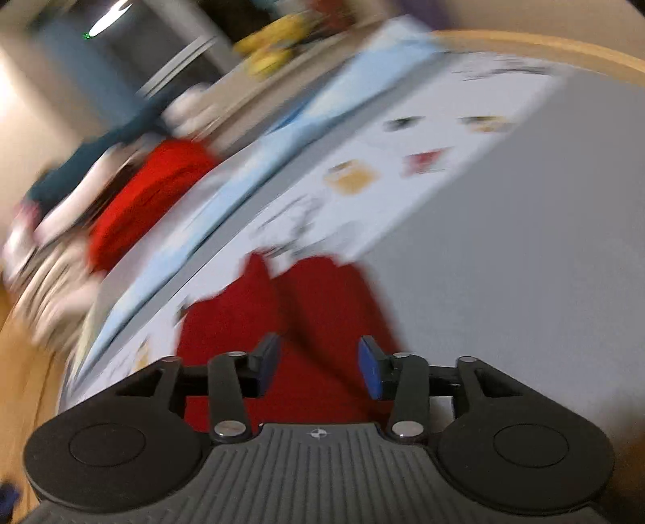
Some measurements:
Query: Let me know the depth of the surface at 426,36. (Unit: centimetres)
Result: 64.7 centimetres.
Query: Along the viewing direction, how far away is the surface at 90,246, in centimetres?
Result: 90.0 centimetres.
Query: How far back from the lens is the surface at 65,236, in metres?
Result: 0.839 metres.
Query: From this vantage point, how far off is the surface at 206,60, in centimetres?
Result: 165.9 centimetres.
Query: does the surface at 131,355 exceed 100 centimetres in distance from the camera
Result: No.
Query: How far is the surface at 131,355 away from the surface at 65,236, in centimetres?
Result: 61.9 centimetres.
